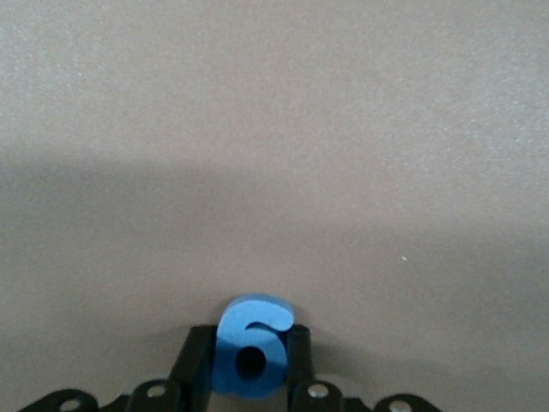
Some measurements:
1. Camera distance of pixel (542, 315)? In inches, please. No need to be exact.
Approximately 6 inches.
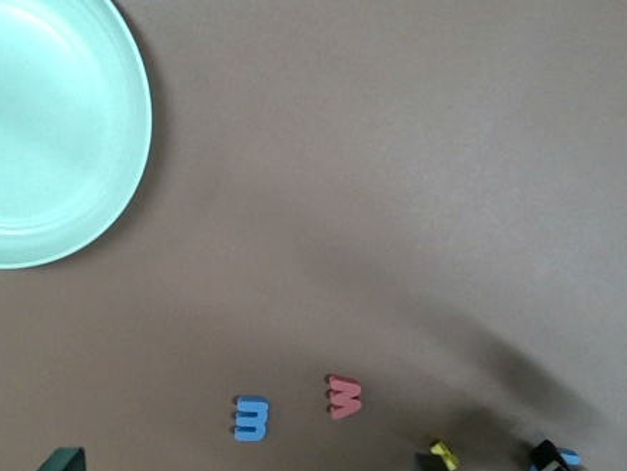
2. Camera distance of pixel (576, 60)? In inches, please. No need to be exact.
Approximately 15 inches.
